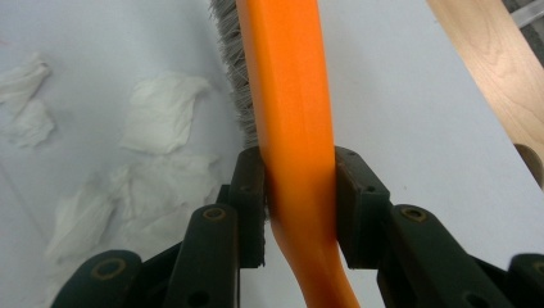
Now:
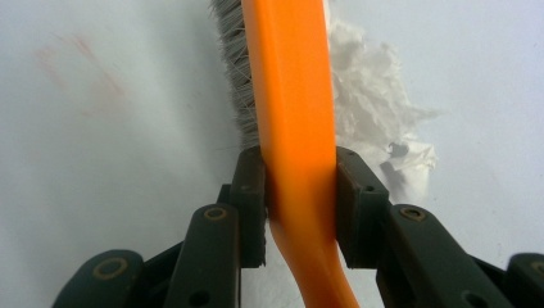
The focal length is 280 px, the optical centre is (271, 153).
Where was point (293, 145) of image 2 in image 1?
moved
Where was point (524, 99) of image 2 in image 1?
hidden
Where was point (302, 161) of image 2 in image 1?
moved
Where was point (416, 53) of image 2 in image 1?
hidden
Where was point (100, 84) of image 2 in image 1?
out of view
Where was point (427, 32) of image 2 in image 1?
hidden
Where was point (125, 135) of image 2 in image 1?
out of view
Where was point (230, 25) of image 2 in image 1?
moved
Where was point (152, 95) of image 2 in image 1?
out of view
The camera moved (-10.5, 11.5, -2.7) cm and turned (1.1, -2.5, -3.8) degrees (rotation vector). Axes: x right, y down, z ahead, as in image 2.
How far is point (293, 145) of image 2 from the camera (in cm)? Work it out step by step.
Match in image 1: it moved, so can't triangulate
Depth ≈ 8.5 cm
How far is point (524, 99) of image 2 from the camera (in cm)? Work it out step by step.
Match in image 1: hidden, so can't triangulate
Depth ≈ 20.8 cm
